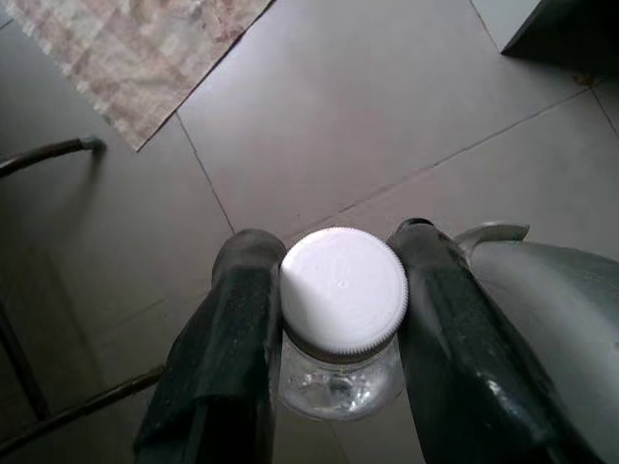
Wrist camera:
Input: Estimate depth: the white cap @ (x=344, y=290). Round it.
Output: 3 in.
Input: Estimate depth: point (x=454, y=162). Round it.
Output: 24 in.
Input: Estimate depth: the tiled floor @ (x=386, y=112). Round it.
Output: 24 in.
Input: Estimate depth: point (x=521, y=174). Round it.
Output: 23 in.
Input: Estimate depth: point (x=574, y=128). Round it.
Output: 23 in.
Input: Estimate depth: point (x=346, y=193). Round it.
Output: 25 in.
